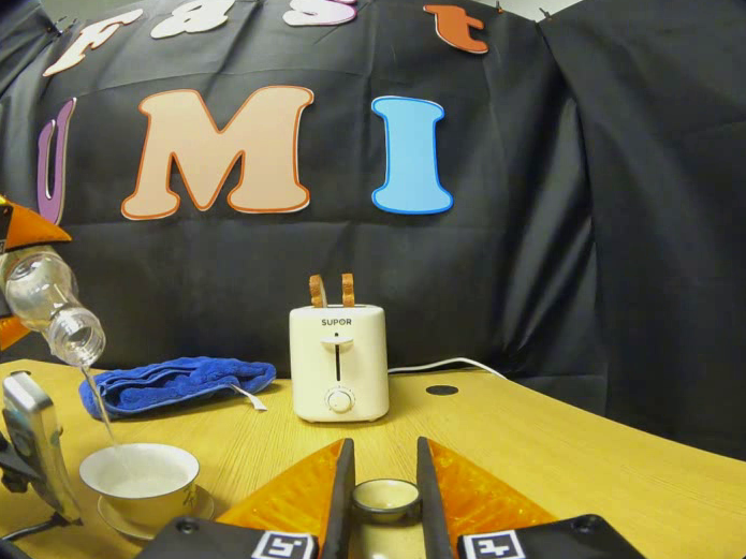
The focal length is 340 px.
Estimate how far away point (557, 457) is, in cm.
29.0
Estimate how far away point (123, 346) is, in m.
0.564
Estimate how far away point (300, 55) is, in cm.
60.6
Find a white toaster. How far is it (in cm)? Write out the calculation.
Location: (338, 346)
Edge pixels: (290, 365), (385, 362)
Apparent span = sqrt((385 - 290)**2 + (365 - 362)**2) = 95 px
True span ~ 12.9 cm
Distance from the camera = focal length * true span / apparent span = 340 * 12.9 / 95 = 46.2 cm
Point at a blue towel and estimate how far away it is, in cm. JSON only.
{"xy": [157, 385], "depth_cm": 44.5}
